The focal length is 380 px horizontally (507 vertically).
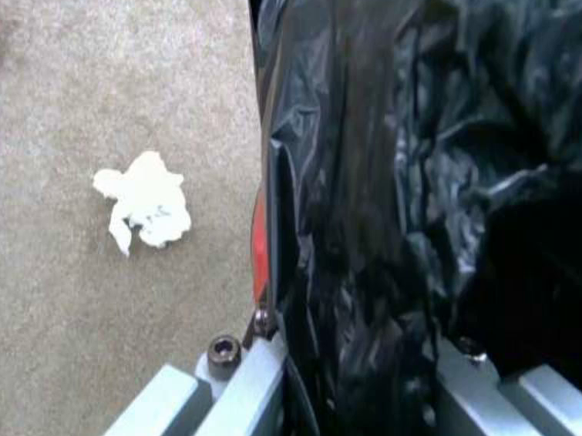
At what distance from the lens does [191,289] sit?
14.97 inches

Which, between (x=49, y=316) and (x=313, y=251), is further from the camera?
(x=49, y=316)

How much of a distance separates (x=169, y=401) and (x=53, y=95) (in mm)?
410

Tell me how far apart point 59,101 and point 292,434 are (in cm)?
41.5

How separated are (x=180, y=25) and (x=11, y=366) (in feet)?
1.206

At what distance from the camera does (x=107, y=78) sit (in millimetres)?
428

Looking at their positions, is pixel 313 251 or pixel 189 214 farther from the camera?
pixel 189 214

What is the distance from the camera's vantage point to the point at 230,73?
519 millimetres

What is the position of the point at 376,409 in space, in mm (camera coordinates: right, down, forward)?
(17, 29, 76)

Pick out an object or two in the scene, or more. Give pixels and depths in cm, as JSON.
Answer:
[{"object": "white tissue", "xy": [143, 203], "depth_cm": 36.8}]

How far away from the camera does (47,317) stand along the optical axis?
31.3 cm

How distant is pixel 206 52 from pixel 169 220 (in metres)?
0.219

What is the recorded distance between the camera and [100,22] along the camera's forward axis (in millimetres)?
452

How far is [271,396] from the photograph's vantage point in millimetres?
76

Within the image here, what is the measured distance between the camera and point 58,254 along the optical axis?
0.335 metres

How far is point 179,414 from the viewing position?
7.3 centimetres

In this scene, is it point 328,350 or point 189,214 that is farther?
point 189,214

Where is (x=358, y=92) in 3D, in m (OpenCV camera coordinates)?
(0.013, -0.018, 0.072)
